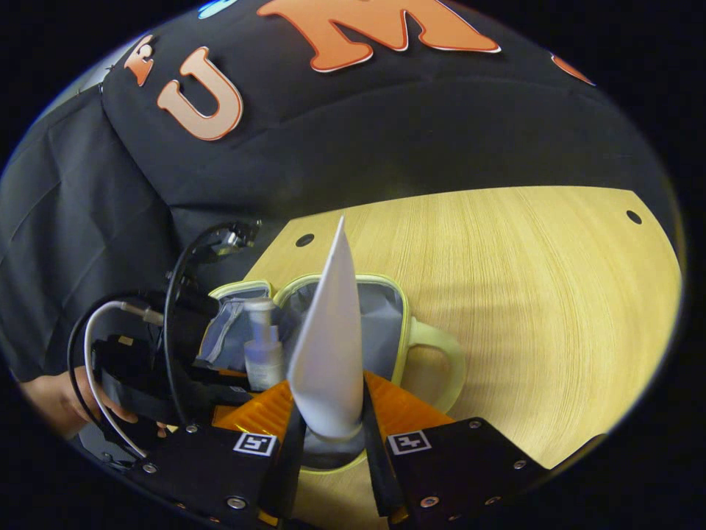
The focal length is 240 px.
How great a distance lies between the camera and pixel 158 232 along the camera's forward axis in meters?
0.545

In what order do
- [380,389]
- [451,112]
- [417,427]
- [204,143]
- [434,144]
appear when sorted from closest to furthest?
1. [417,427]
2. [380,389]
3. [451,112]
4. [434,144]
5. [204,143]

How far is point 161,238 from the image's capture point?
56.0 cm

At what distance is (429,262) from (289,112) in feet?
1.373

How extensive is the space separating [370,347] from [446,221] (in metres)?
0.317

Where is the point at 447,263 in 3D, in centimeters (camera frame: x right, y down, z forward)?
(15.8, -0.4, 37.1)

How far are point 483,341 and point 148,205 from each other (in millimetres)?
869

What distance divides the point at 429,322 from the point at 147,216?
2.606 feet

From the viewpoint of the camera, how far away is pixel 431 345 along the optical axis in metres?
0.276

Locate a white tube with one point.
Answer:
(331, 345)

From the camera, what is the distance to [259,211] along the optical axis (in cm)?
62.9

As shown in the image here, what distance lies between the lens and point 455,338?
27.2 centimetres

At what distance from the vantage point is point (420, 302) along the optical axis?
33.6 centimetres

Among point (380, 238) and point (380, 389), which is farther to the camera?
point (380, 238)

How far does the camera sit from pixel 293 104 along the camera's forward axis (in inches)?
13.54

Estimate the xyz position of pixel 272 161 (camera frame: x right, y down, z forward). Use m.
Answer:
(-0.182, -0.278, 0.481)

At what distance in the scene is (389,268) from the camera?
41.0 cm

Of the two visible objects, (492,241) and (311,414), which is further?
(492,241)
